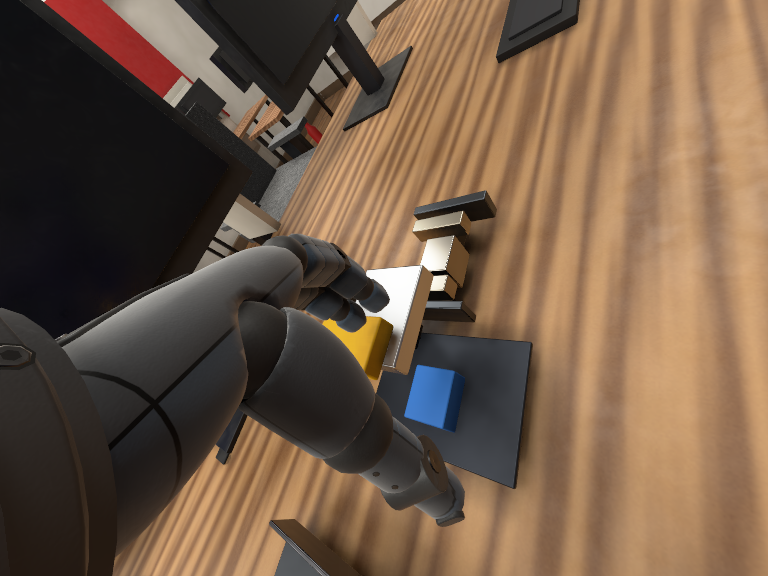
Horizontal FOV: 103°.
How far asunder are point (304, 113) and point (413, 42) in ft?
11.836

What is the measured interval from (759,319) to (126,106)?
35.57 inches

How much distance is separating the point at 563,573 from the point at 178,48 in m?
4.395

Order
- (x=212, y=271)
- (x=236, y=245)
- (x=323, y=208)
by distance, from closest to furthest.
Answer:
(x=212, y=271) < (x=323, y=208) < (x=236, y=245)

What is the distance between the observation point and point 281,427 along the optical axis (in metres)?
0.072

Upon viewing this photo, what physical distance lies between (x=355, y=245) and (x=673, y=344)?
21.17 inches

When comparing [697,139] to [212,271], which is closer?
[212,271]

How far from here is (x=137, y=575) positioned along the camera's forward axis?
1.966 feet

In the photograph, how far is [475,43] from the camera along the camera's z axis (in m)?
0.783

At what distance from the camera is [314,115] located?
13.653 ft

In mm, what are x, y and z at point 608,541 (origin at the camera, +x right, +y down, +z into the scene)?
(181, 205, 247)

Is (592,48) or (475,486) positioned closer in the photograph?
(475,486)

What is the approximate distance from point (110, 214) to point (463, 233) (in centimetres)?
59.7

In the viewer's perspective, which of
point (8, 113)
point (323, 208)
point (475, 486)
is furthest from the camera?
point (323, 208)

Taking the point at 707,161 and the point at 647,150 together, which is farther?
the point at 647,150

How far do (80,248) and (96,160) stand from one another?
153mm

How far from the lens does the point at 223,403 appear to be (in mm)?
55

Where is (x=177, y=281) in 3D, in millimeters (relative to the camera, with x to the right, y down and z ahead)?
(-48, -2, 72)

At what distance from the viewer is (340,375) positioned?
0.248ft

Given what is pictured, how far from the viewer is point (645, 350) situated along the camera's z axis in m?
0.290

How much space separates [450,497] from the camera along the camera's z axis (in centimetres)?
10.2

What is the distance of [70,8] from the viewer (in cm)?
235.5

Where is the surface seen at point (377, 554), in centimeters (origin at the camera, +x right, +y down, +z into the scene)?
(-0.7, 30.4, 34.9)
